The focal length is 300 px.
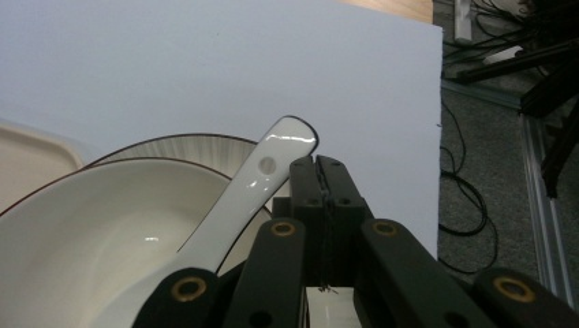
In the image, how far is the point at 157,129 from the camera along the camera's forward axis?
0.209 meters

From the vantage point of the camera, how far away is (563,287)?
33.98 inches

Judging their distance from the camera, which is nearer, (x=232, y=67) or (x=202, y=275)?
(x=202, y=275)

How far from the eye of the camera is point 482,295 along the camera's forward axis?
5.5 centimetres

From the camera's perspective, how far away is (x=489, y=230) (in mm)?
925

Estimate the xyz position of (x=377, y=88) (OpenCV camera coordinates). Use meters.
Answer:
(0.074, -0.063, 0.248)

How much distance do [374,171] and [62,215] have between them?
0.583 feet

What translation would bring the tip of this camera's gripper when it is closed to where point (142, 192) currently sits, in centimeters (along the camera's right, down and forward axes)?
(-7.1, 0.6, 1.4)

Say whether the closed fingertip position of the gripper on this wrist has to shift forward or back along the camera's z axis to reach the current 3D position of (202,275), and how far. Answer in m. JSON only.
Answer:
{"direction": "back", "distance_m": 0.053}

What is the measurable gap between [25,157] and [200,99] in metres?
0.115

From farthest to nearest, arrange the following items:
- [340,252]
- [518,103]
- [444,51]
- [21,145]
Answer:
[444,51]
[518,103]
[21,145]
[340,252]

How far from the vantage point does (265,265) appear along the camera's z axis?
2.33 inches

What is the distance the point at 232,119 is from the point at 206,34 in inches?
3.69

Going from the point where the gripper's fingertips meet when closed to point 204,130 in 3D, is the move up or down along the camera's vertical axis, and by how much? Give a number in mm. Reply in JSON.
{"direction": "up", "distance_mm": 30}

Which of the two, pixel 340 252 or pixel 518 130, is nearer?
pixel 340 252

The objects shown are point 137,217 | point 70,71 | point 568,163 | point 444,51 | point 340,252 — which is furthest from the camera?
point 444,51

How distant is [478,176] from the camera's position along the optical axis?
1.014 metres

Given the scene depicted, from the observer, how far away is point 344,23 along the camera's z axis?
282mm

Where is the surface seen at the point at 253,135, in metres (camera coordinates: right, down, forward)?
(-0.026, -0.020, 0.214)

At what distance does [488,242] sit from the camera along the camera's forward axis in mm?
905

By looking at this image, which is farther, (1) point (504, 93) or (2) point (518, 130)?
(1) point (504, 93)

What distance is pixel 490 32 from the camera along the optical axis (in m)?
1.449

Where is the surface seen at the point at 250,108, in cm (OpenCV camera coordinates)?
(-2.9, -4.2, 22.5)

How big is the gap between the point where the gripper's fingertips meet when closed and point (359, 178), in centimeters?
10.2

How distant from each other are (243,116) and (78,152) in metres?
0.107

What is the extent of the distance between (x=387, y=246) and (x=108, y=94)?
8.99 inches

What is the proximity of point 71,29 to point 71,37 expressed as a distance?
1.0 centimetres
